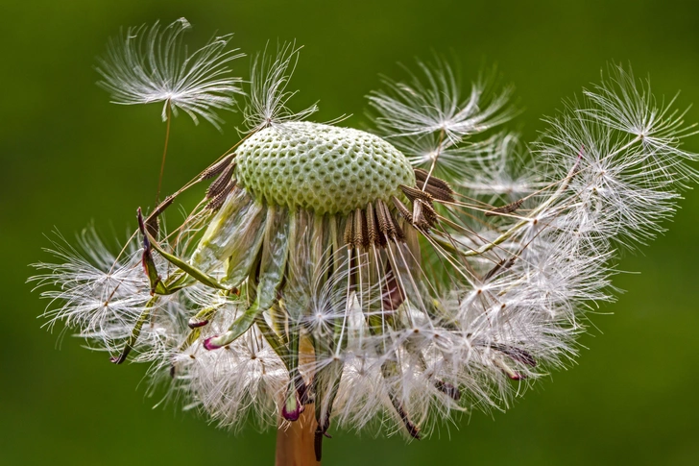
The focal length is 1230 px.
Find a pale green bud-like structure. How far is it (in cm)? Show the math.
Position in the image: (322, 168)
Opposite edges: (235, 160), (414, 174)
Size in pixels = √((414 − 235)² + (174 − 160)²) = 180 px
Actual size ≈ 1.4 cm
Distance = focal length × actual size / size in pixels = 1230 × 1.4 / 180 = 9.6 cm
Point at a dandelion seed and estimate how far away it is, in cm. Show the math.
Position in the image: (170, 72)
Opposite edges: (101, 59), (239, 87)
Size in pixels = √((239 − 101)² + (87 − 59)²) = 141 px
Actual size ≈ 1.2 cm
Distance = focal length × actual size / size in pixels = 1230 × 1.2 / 141 = 10.5 cm
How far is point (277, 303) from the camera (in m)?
0.094
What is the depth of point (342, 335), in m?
0.091
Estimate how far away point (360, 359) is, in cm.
9.2
